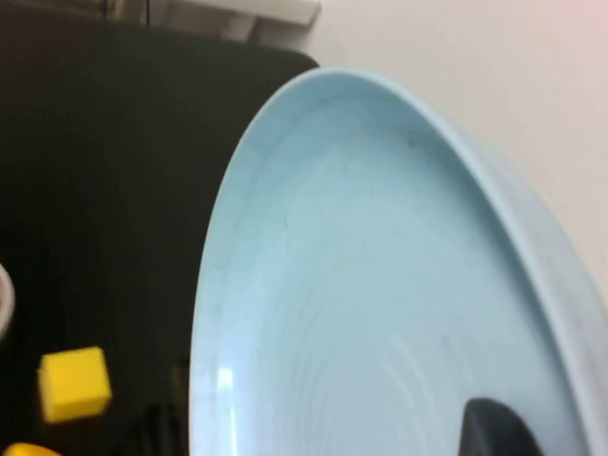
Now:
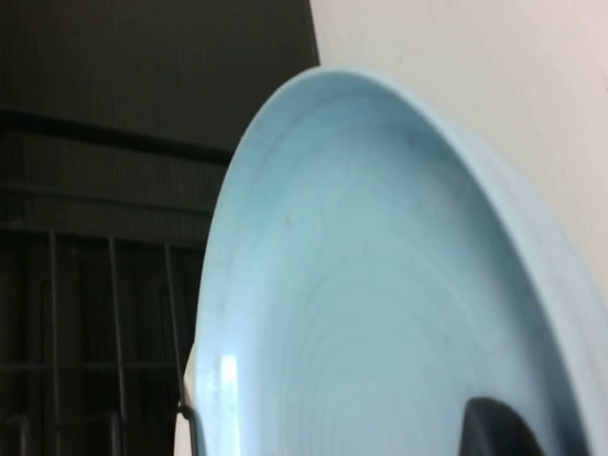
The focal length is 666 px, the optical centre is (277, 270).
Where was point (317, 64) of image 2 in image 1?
hidden
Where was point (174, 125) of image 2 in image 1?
hidden
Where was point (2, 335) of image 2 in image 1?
out of view
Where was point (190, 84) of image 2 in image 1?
hidden
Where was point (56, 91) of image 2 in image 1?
hidden
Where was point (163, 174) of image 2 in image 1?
hidden
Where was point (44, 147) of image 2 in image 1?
hidden
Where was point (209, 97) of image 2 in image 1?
hidden
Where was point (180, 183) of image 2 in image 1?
hidden
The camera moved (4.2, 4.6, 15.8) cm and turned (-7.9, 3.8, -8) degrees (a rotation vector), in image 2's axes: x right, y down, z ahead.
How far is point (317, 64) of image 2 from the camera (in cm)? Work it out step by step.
Same point in image 1: hidden, so can't triangulate
Estimated depth ≈ 49.2 cm
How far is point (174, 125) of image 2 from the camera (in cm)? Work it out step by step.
Same point in image 1: hidden, so can't triangulate
Estimated depth ≈ 40.8 cm
